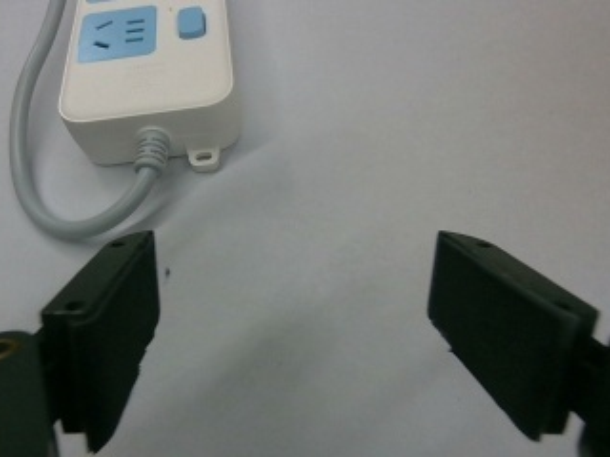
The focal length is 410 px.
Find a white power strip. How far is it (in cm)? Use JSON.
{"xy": [149, 63], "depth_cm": 17.0}
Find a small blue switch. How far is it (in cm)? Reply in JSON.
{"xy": [191, 27], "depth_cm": 17.9}
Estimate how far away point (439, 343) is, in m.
0.138
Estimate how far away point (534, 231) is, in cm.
15.7
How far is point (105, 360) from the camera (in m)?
0.069
